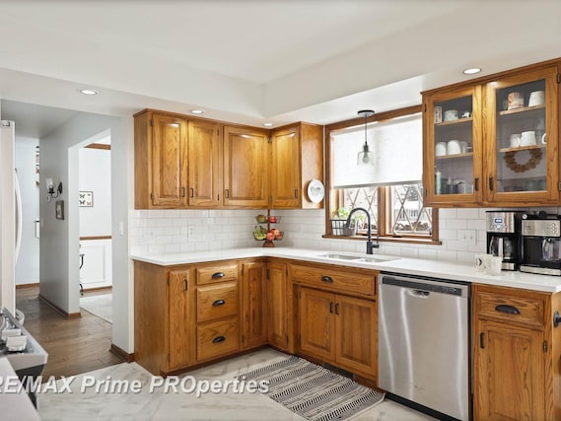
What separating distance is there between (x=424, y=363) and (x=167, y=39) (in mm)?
2812

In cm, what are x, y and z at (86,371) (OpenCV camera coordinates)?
(-165, 137, 349)

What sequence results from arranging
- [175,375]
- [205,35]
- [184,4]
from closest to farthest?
[184,4] < [205,35] < [175,375]

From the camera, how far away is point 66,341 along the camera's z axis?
429cm

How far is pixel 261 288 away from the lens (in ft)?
12.9

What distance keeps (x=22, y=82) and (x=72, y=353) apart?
254 cm

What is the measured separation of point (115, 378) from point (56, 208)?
3.23 metres

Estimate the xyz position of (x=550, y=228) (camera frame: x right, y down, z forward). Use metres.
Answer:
(1.61, 0.11, 2.48)

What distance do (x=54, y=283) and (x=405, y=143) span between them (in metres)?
5.11

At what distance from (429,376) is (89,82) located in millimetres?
3020

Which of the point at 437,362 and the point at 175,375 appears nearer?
the point at 437,362

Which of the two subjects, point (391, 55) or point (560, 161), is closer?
point (560, 161)

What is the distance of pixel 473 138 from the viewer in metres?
2.80

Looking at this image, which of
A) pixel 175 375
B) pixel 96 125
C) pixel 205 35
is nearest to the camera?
pixel 205 35

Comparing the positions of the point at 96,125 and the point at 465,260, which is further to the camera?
the point at 96,125

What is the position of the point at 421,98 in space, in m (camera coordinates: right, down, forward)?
(1.09, -0.87, 3.22)

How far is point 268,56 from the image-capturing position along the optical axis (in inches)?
127

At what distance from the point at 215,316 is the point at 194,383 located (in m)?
0.56

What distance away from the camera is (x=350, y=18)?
8.55ft

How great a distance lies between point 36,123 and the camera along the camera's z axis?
547 centimetres

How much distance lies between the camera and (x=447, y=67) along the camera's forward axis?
259 centimetres

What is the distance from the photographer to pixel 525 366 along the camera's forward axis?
91.3 inches

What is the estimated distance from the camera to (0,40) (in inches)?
96.9
